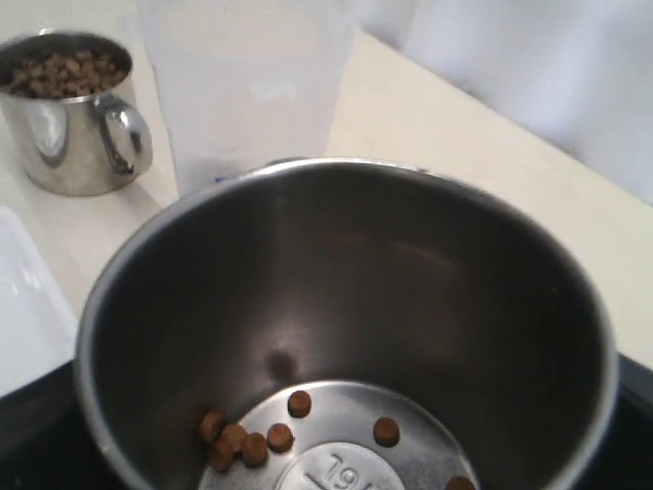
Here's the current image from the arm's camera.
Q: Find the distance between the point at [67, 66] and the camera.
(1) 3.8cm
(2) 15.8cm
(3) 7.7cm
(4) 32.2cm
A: (4) 32.2cm
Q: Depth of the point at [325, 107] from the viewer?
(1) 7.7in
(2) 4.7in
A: (1) 7.7in
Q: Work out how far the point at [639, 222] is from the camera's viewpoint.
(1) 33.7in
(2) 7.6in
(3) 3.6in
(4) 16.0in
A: (4) 16.0in
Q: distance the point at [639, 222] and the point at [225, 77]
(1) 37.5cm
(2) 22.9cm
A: (1) 37.5cm
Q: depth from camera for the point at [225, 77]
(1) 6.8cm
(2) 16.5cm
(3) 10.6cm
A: (2) 16.5cm
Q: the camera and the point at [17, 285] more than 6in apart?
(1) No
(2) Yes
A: (2) Yes
